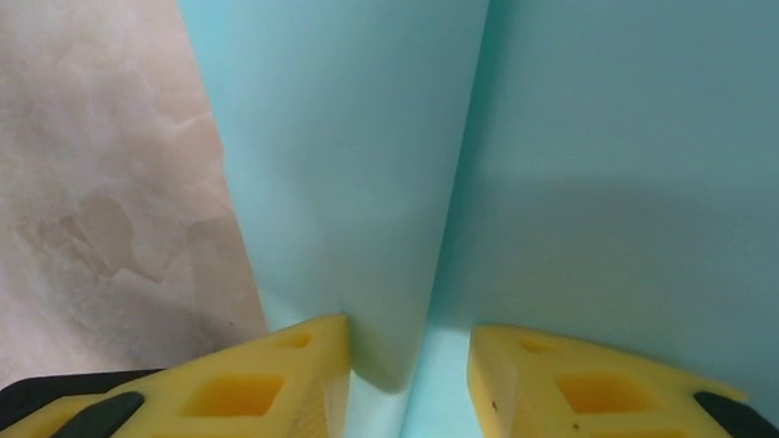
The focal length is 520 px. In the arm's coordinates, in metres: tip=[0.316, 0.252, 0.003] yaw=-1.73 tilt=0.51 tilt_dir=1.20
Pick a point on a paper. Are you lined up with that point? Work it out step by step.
Paper: pixel (631, 207)
Spot straight below the gripper: (422, 338)
Offset right in the image ≈ 0.032 m
Offset up in the image ≈ 0.034 m
Image right, in the arm's axes = (cos(yaw), sin(yaw)) = (cos(-1.73), sin(-1.73)) = (-0.159, -0.987)
Image up, in the arm's axes = (-sin(yaw), cos(yaw)) = (0.987, -0.159)
Move = offset right · image right + offset up · image up = 0.032 · (-0.159, -0.987) + 0.034 · (0.987, -0.159) = (0.028, -0.037) m
New position = tip + move = (0.316, 0.252) + (0.028, -0.037) = (0.344, 0.215) m
Length of the move = √(0.028² + (-0.037)²) = 0.046 m
Lined up (within 0.02 m)? 0.046 ≥ 0.02, so no
